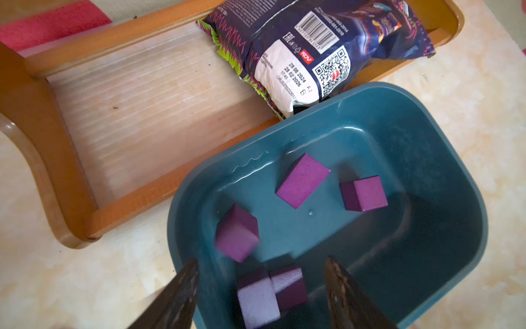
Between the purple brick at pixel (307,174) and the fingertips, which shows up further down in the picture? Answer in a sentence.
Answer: In the picture, the fingertips appear further down.
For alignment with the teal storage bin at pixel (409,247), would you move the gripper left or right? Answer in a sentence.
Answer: Relative to my fingers, the teal storage bin at pixel (409,247) is on my right.
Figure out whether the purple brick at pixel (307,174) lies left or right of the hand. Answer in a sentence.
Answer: For alignment with the purple brick at pixel (307,174), the direction of travel is right.
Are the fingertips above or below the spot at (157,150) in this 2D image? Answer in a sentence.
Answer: In the 2D image, the fingertips are below the spot at (157,150).
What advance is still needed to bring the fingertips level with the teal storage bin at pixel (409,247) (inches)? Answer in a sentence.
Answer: The fingertips would draw even with the teal storage bin at pixel (409,247) after a forward move of 2.6 in.
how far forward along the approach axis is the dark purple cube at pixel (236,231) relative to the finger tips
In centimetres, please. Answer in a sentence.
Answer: Projected onto the approach axis, the distance from the fingertips to the dark purple cube at pixel (236,231) comes to 5.7 cm.
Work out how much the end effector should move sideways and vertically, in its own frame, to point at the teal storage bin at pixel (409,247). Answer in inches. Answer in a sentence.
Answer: In the tool frame, pointing the fingers straight at the teal storage bin at pixel (409,247) calls for a shift of 6.0 in right and 2.8 in down.
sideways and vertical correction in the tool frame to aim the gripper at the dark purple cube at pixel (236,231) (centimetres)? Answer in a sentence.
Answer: The in-plane displacement from the gripper axis to the dark purple cube at pixel (236,231) amounts to 2.1 cm left and 3.8 cm down.
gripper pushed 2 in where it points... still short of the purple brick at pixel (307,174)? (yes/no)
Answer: Yes.
